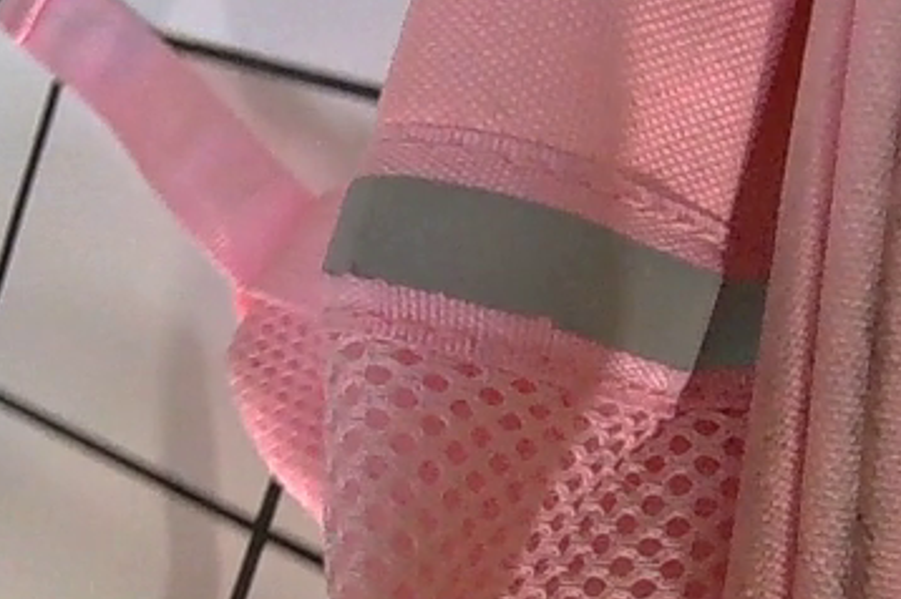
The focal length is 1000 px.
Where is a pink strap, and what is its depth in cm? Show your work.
Location: (215, 174)
Edge pixels: (119, 138), (195, 68)
Size in pixels = sqrt((195 - 119)^2 + (138 - 68)^2) = 103 px
Real size ≈ 2.6 cm
Depth = focal length * real size / size in pixels = 1000 * 2.6 / 103 = 25.2 cm
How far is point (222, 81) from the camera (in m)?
0.23
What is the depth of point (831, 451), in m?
0.13
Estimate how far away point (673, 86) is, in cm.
13.8
